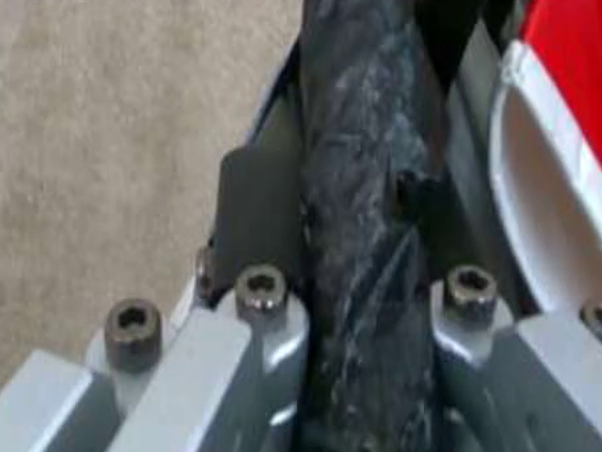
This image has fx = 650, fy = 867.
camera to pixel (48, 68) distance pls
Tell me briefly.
The depth is 54.5 centimetres.
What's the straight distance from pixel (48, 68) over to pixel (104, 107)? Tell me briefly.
5.6 centimetres
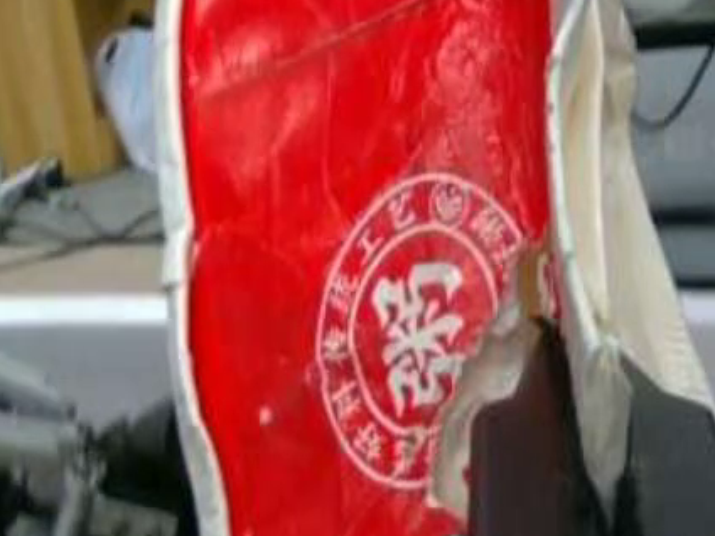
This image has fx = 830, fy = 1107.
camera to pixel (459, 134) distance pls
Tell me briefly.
The depth is 14.4 centimetres.
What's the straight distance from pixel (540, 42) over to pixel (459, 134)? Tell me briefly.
1.8 centimetres
